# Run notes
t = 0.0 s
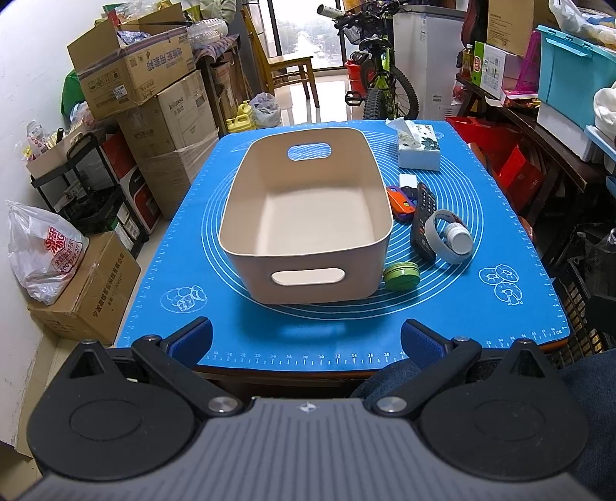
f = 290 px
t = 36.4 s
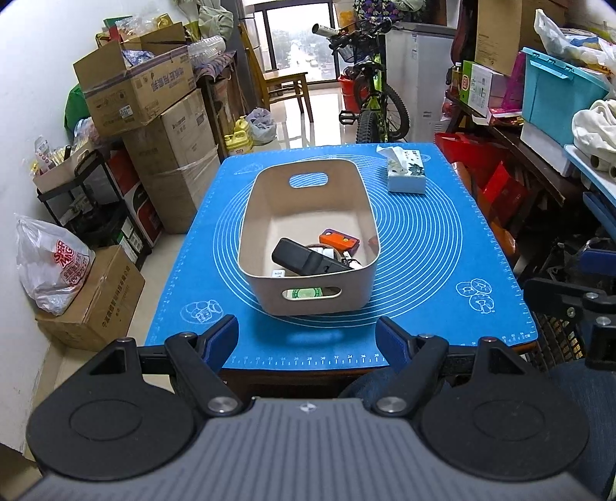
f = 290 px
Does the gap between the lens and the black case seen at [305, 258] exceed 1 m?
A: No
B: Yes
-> A: No
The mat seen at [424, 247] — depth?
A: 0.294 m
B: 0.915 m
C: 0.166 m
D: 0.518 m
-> D: 0.518 m
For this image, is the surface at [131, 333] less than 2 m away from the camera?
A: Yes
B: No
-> A: Yes
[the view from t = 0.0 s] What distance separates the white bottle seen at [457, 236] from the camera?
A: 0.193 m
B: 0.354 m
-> B: 0.354 m
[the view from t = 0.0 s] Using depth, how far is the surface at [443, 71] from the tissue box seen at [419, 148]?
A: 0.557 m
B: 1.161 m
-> B: 1.161 m
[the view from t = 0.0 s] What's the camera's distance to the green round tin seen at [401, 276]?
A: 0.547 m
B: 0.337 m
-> B: 0.337 m
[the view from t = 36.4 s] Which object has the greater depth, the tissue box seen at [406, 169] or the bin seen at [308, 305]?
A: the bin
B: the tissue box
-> B: the tissue box
